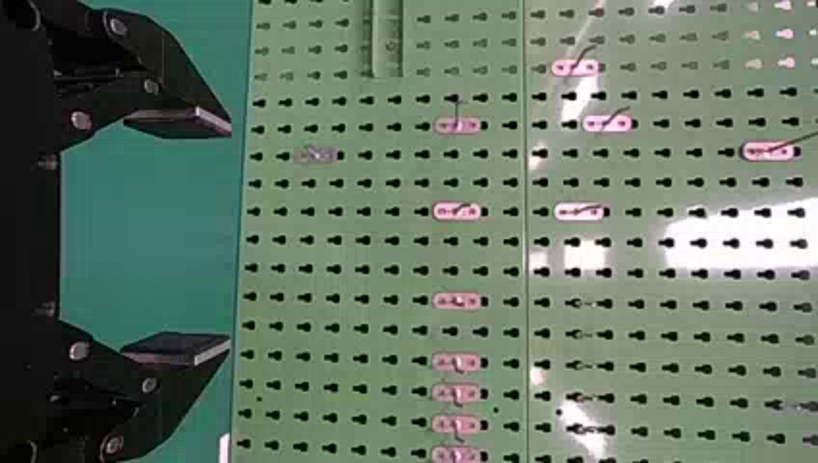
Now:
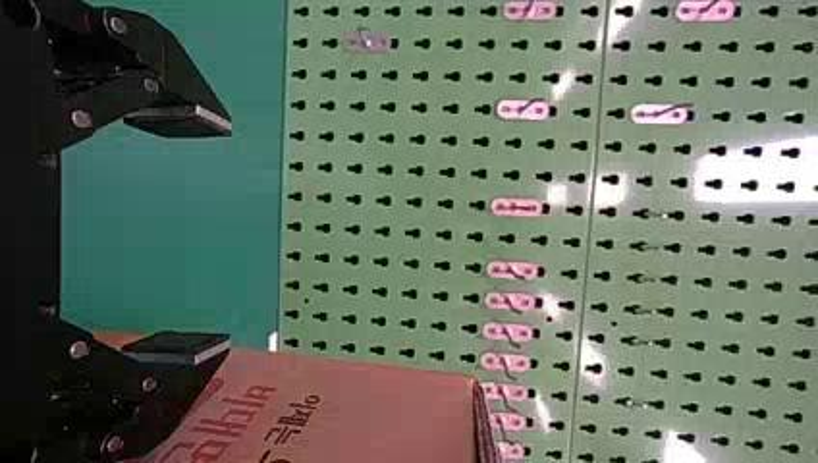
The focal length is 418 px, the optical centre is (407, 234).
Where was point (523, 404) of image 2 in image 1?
out of view
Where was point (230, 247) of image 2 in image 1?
hidden
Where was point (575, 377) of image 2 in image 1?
out of view
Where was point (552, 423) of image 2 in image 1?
out of view
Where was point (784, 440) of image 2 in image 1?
out of view
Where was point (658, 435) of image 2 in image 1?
out of view
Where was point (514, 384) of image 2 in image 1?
out of view
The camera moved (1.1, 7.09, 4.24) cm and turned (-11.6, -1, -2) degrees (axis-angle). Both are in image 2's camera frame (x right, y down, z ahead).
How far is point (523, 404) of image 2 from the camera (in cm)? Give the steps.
Match in image 1: out of view, so can't triangulate
Depth by eye ≈ 71.2 cm
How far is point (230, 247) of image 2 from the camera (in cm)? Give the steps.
Match in image 1: hidden, so can't triangulate
Depth by eye ≈ 74.2 cm
